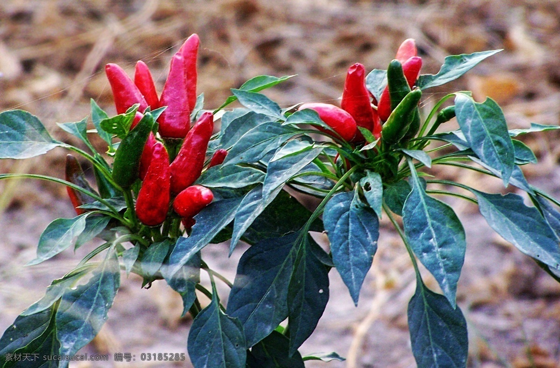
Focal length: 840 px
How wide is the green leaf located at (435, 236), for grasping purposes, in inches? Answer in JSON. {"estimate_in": 1}
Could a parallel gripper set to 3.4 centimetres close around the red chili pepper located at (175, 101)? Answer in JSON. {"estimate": true}
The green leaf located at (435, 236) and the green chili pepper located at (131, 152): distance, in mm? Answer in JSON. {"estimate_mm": 150}
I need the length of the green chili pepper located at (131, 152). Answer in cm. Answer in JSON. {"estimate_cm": 4}
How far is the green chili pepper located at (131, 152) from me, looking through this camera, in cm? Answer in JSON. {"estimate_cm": 41}
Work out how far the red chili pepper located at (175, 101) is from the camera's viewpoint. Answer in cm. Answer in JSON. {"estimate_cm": 44}
